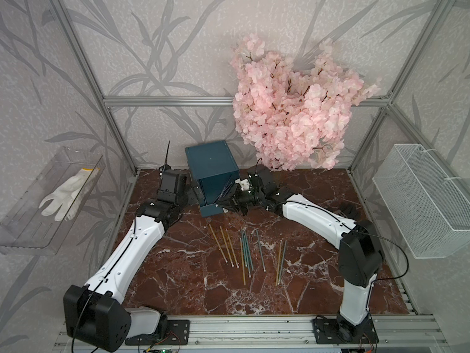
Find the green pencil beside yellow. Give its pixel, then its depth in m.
(279, 279), 0.860 m
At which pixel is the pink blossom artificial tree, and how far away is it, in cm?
(290, 120), 63.5 cm
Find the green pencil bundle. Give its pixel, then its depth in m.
(246, 248), 0.937 m
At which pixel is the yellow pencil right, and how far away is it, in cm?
(281, 241), 96.0 cm
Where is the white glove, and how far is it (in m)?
(67, 197), 0.690 m
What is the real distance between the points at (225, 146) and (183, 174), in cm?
43.6
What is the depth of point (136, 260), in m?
0.47
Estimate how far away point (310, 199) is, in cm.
110.4
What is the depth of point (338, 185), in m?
1.16
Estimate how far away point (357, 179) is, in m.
1.24
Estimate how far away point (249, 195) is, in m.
0.73
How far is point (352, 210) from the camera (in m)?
1.05
